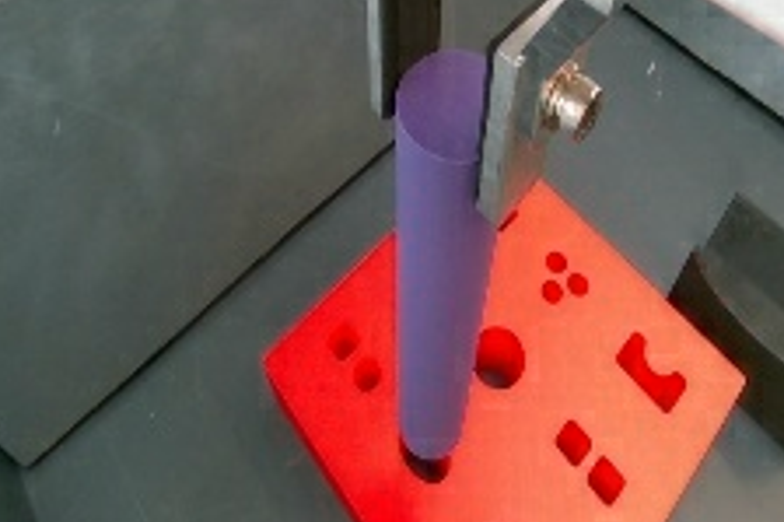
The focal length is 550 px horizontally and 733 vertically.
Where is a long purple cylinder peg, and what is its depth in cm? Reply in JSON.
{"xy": [435, 285], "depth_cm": 18.0}
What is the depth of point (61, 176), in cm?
37.3
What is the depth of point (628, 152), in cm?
51.3
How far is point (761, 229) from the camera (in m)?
0.44
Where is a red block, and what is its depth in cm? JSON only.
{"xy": [645, 495], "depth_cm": 32.6}
